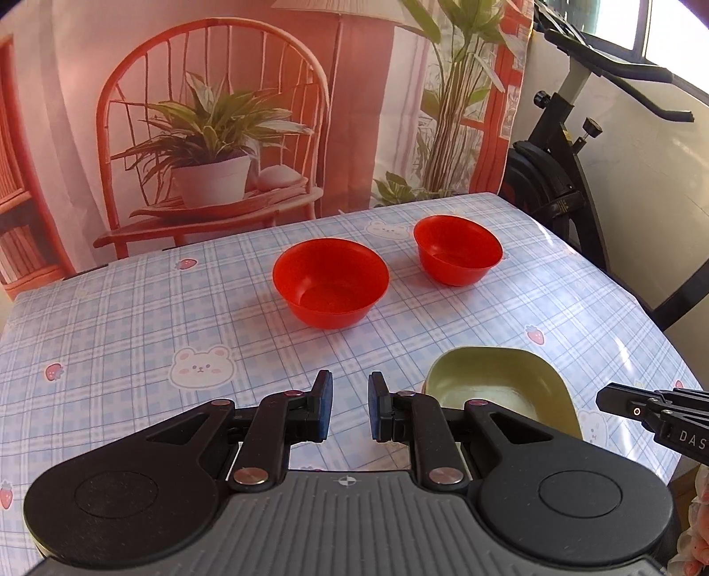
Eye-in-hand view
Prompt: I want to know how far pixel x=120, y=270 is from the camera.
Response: 0.367 metres.

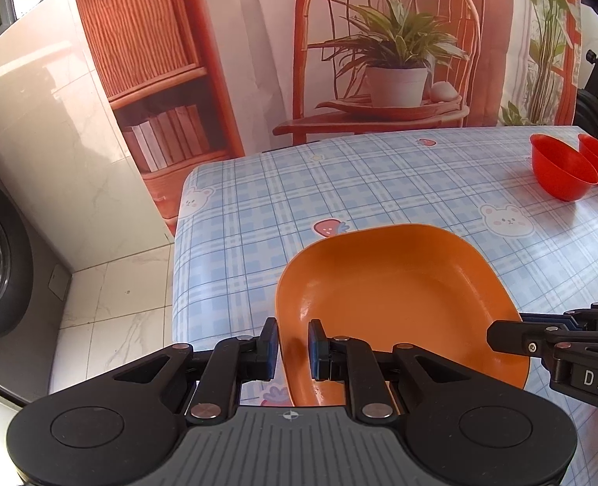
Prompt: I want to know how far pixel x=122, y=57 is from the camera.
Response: 0.318 metres.

